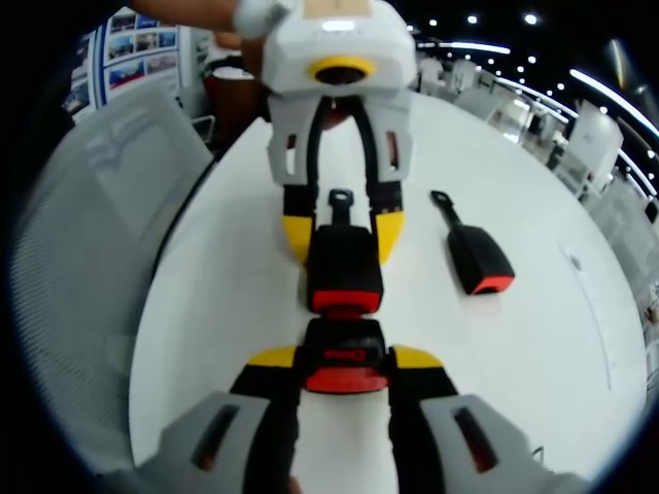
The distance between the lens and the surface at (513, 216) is two hundred fifty-seven millimetres.
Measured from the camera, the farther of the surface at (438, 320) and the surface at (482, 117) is the surface at (482, 117).
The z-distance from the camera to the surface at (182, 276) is one hundred sixty-one millimetres.
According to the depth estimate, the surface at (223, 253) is one hundred eighty-one millimetres from the camera.
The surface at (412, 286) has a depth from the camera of one hundred seventy millimetres.
